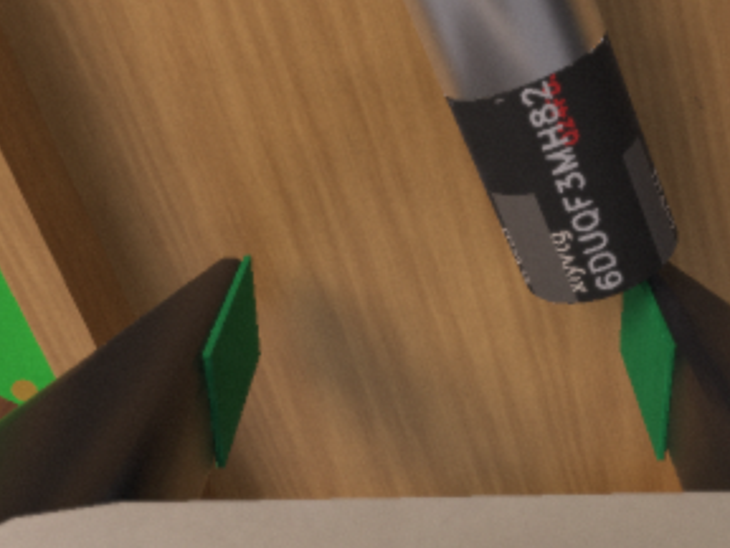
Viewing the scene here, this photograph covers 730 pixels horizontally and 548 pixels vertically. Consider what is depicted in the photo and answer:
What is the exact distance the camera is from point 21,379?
0.488 feet

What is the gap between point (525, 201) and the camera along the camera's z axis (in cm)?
10.3

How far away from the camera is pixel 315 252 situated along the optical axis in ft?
0.428

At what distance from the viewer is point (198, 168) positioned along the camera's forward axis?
12.5 centimetres
